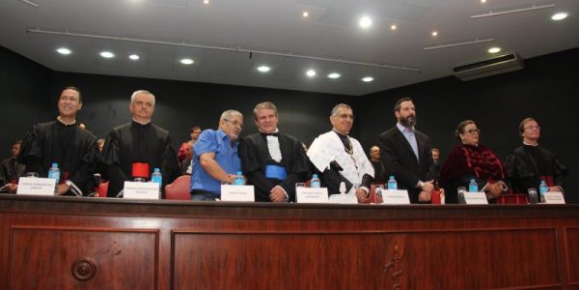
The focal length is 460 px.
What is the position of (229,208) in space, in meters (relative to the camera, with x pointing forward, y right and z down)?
(2.25, -0.29, 0.31)

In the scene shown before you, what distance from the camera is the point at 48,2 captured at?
5.30 metres

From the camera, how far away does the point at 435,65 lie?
762 centimetres

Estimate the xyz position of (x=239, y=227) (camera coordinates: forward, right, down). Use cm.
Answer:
(225, -24, 40)

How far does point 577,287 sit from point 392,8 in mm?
3648

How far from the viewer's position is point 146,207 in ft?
7.04

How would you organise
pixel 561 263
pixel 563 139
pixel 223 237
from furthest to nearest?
pixel 563 139 > pixel 561 263 > pixel 223 237

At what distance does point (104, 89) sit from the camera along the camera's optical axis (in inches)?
313

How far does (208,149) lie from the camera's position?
3154 millimetres

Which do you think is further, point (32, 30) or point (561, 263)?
point (32, 30)

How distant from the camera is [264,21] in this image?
587 centimetres

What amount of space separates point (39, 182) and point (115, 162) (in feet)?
2.84

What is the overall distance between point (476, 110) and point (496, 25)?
2.12 metres

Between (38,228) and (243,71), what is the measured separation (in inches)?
238

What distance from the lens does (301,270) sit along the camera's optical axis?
2.30 metres

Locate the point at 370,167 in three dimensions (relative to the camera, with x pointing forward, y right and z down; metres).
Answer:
(3.56, 0.62, 0.18)

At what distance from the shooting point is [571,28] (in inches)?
242

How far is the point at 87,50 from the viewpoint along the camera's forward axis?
6820mm

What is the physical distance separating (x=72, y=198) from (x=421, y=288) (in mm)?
1833

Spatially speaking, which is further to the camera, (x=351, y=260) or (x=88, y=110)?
(x=88, y=110)

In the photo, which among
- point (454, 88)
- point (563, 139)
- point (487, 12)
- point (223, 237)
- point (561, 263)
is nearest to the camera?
point (223, 237)

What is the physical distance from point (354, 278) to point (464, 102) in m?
6.39

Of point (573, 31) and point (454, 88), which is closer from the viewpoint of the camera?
point (573, 31)
